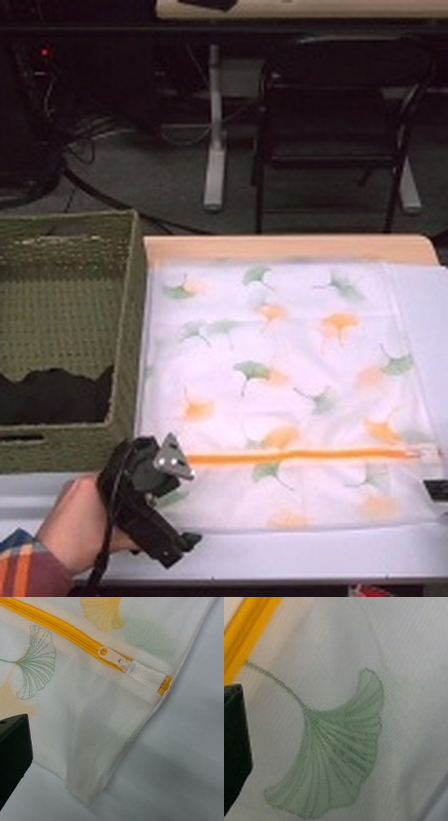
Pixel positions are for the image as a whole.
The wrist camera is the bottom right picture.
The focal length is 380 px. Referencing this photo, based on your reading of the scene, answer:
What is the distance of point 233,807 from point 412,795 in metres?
0.062

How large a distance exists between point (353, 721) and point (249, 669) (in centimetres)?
4.3

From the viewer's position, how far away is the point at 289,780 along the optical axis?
0.139 m

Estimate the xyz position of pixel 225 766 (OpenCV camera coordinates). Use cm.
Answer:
(-2.3, 1.2, 8.7)

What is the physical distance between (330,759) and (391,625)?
0.177 feet

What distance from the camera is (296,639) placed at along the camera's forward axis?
0.144m

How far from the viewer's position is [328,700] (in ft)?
0.460

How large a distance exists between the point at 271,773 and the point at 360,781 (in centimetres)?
3.1

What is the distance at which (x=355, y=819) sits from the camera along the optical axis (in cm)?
13.5

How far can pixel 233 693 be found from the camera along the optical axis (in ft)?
0.305

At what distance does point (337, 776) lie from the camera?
0.450ft

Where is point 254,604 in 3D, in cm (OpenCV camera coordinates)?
(-2.9, -3.9, 14.7)

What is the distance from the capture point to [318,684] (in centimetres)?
14.1

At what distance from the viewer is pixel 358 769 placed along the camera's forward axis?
13.6cm
